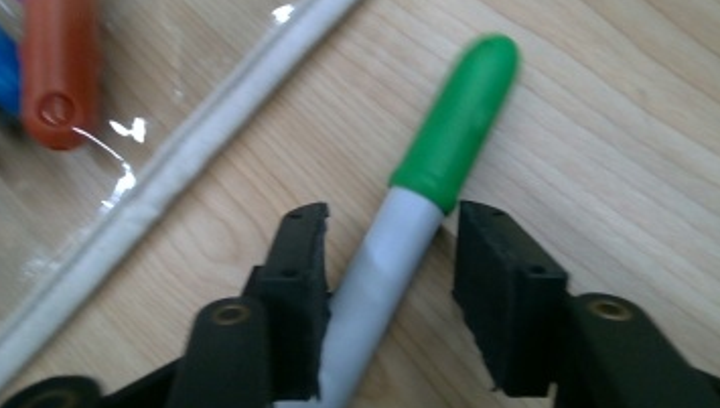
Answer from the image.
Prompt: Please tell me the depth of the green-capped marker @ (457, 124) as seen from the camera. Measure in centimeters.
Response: That's 10.5 centimeters.

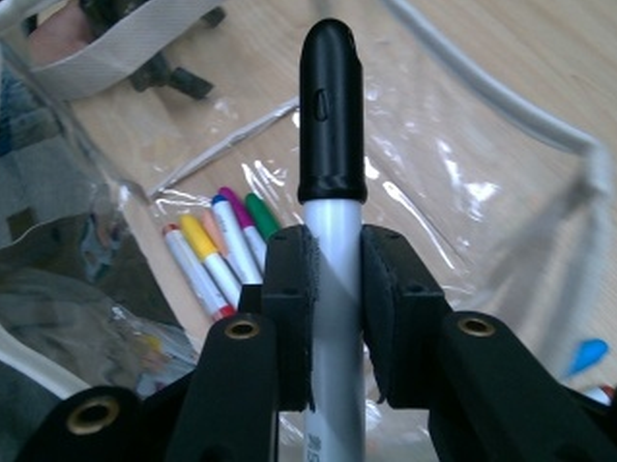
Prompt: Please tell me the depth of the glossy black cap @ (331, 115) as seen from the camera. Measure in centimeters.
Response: That's 11.1 centimeters.

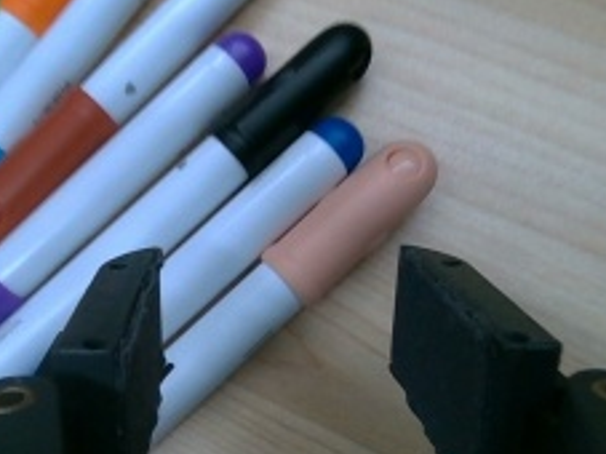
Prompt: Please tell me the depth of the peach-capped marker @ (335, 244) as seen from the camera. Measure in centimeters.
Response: That's 13.8 centimeters.

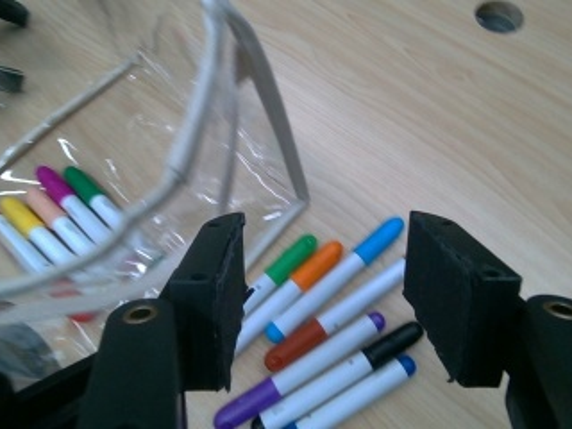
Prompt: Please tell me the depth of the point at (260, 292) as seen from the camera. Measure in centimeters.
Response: That's 28.7 centimeters.

